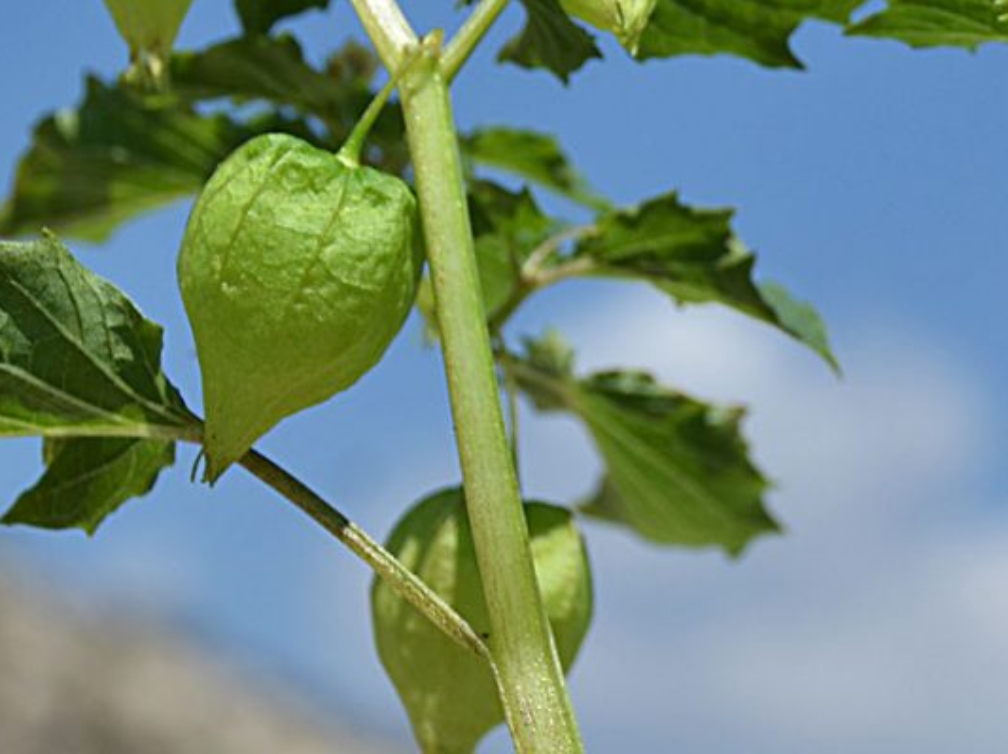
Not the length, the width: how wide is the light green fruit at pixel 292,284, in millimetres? 21
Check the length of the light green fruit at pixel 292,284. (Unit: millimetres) 31
